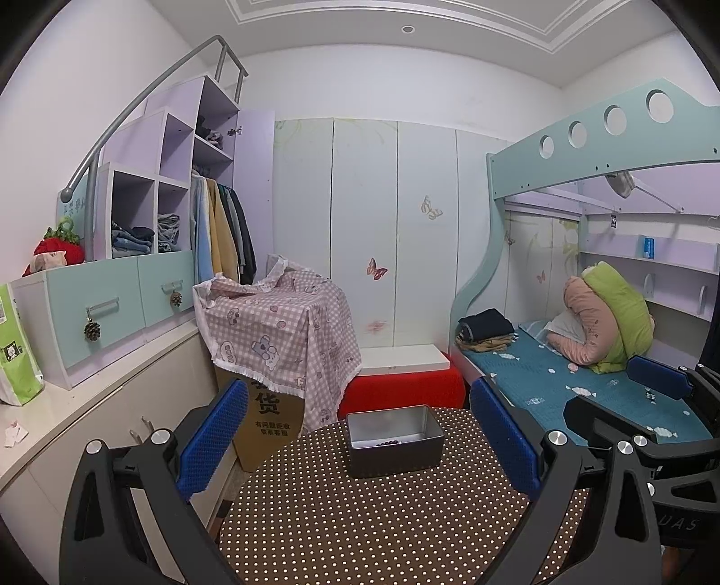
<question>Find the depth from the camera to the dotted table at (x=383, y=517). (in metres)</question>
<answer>0.291</answer>
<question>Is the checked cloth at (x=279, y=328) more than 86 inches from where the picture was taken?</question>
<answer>nope</answer>
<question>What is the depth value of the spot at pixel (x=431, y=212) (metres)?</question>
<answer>1.654</answer>
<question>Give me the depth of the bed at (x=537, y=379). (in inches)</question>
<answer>44.9</answer>
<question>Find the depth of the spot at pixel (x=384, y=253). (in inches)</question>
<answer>66.6</answer>
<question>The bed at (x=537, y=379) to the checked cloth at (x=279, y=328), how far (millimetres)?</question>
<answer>1206</answer>
